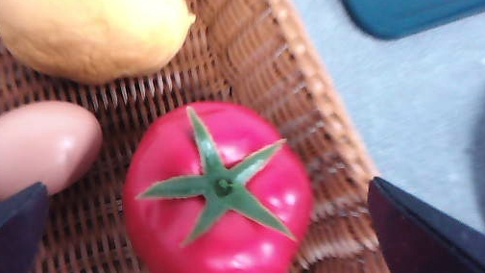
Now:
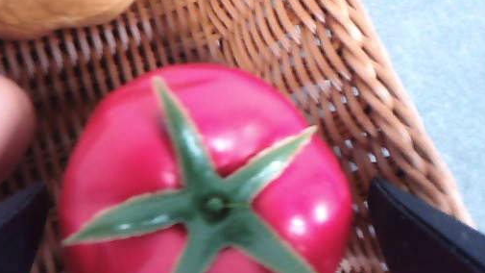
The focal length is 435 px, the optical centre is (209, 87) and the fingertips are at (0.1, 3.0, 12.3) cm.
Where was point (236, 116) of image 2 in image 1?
[237, 132]
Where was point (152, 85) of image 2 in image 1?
[186, 111]
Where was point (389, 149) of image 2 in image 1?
[342, 163]
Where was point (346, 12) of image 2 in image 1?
[313, 71]
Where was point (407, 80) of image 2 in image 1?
[372, 121]
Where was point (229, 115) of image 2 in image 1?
[232, 132]
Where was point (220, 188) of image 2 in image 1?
[226, 175]
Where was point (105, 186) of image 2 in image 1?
[156, 170]
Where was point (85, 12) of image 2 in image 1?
[140, 67]
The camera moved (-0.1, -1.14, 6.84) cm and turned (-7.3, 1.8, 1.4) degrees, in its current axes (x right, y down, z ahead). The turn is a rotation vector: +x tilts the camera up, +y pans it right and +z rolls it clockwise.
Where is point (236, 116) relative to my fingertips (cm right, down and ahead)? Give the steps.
Same point in image 1: (237, 132)
Lens distortion: small
Without the rotation = (237, 132) rotated by (7.3, -1.8, -1.4) degrees = (224, 76)
Disparity in y = 76 - 116 = -40 px
Pixels from centre = 76 - 87 = -11 px
Depth = (focal length * move down - pixels from centre * move ahead) / disparity = (435 * (-1.14) - (-11) * 6.84) / (-40) = (-495.9 - (-75.24)) / (-40) = -420.66 / (-40) = 10.5 cm
Right of the camera = (x - centre x) * depth / focal length = (236 - 209) * 10.5 / 435 = 0.7 cm
Down from the camera = (y - centre y) * depth / focal length = (116 - 87) * 10.5 / 435 = 0.7 cm
Offset = (right, down, depth) - fingertips = (0.7, 0.7, 10.5) - (0.1, 3.0, 12.3) = (0.6, -2.3, -1.8) cm
Between the fingers? no
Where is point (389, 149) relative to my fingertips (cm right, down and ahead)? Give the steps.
Same point in image 1: (342, 163)
Lens distortion: small
Without the rotation = (342, 163) rotated by (7.3, -1.8, -1.4) degrees = (327, 103)
Disparity in x = 327 - 389 = -62 px
Pixels from centre = 327 - 209 = 118 px
Depth = (focal length * move right - pixels from centre * move ahead) / disparity = (435 * (-0.1) - 118 * 6.84) / (-62) = (-43.5 - 807.12) / (-62) = -850.62 / (-62) = 13.7 cm
Right of the camera = (x - centre x) * depth / focal length = (389 - 209) * 13.7 / 435 = 5.7 cm
Down from the camera = (y - centre y) * depth / focal length = (149 - 87) * 13.7 / 435 = 2.0 cm
Offset = (right, down, depth) - fingertips = (5.7, 2.0, 13.7) - (0.1, 3.0, 12.3) = (5.6, -1.0, 1.4) cm
Between the fingers? no
